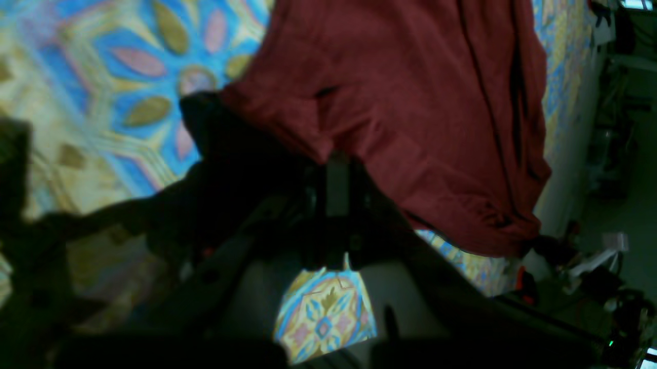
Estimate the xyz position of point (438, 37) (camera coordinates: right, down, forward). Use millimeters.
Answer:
(80, -114, 211)

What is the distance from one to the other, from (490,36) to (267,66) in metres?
0.26

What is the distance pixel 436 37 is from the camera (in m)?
0.21

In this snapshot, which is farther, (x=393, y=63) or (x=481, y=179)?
(x=481, y=179)

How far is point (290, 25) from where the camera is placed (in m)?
0.14

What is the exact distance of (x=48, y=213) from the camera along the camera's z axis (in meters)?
0.10

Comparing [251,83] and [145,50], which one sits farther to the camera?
[251,83]

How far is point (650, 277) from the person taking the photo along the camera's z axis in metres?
1.50

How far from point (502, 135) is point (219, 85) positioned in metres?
0.36

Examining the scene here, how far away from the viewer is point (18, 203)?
90mm

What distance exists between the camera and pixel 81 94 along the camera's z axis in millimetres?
94

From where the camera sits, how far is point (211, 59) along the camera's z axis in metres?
0.12

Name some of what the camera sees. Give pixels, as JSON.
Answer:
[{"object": "t-shirt", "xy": [410, 102]}]

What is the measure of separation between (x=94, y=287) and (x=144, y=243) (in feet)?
0.07

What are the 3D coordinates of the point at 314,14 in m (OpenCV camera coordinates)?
(-0.010, -0.093, 0.149)

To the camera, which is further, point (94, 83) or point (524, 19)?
point (524, 19)

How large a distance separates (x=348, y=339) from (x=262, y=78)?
20.8cm

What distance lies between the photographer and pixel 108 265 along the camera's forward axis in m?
0.11
